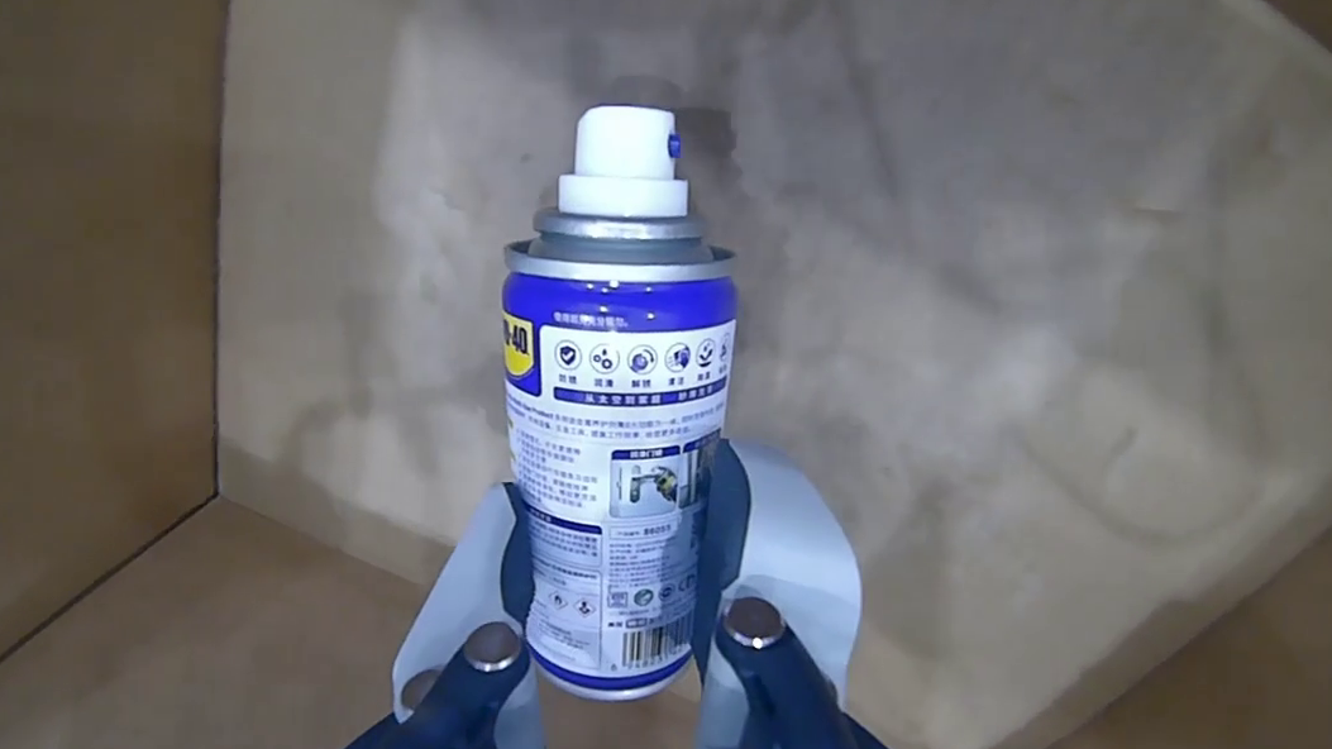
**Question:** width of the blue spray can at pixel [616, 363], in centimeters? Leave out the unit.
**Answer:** 3.8

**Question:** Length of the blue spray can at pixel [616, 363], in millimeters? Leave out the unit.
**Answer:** 105

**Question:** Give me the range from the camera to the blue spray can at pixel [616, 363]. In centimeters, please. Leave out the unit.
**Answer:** 9.6

